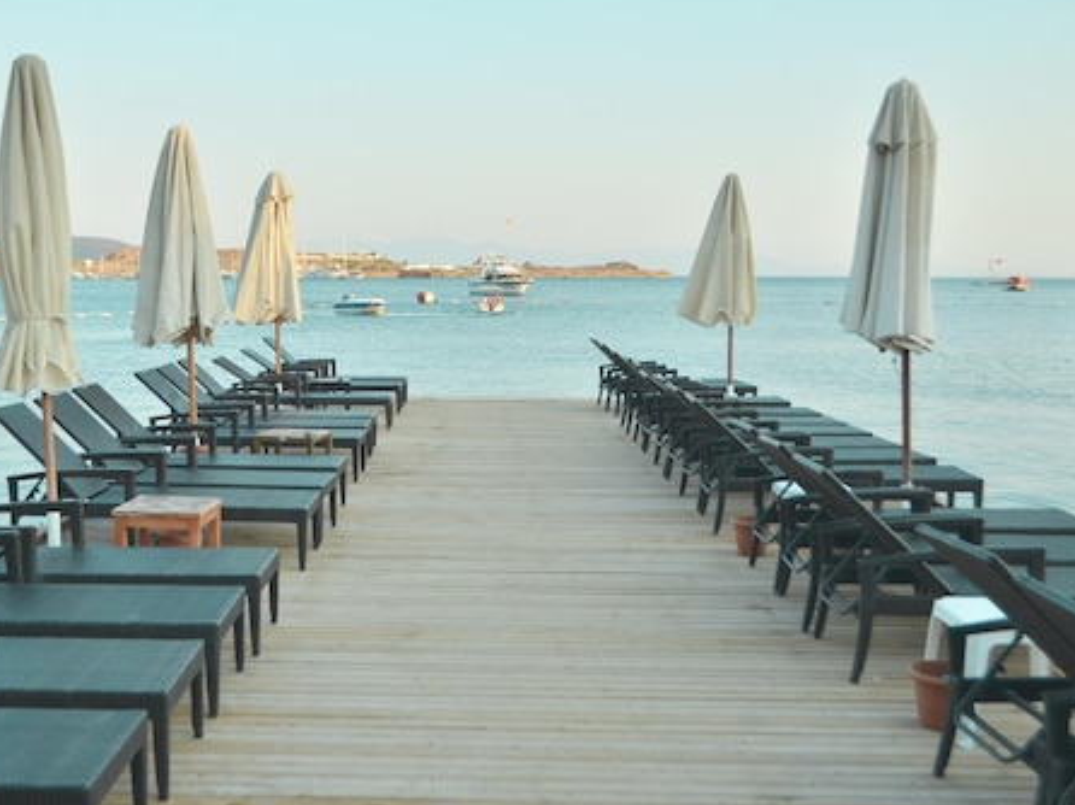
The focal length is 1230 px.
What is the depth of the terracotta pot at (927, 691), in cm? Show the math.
Opposite edges: (928, 660), (932, 731)
Actual span ≈ 22.9 cm
Span in pixels = √((932 − 928)² + (731 − 660)²) = 71 px
Distance from the camera = focal length × actual span ÷ span in pixels = 1230 × 22.9 ÷ 71 = 396.7 cm
